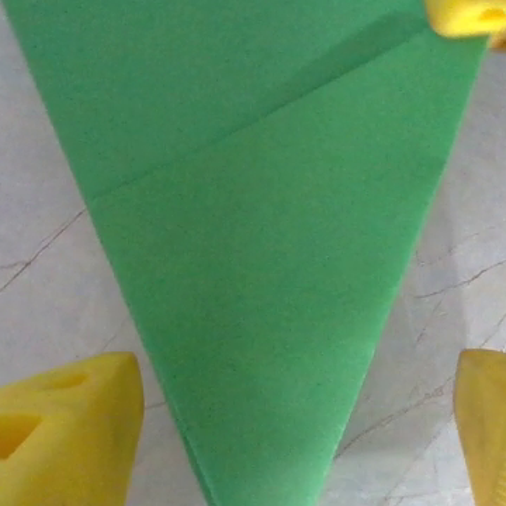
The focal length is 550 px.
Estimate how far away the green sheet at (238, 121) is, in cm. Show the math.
Actual size: about 7.8 cm
Edges: (80, 187), (437, 39)
Size in the image = sqrt((437 - 80)^2 + (187 - 39)^2) = 386 px
Distance from the camera = focal length * actual size / size in the image = 550 * 7.8 / 386 = 11.1 cm
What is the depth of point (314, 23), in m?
0.11
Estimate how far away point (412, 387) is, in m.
0.13
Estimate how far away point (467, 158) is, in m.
0.14
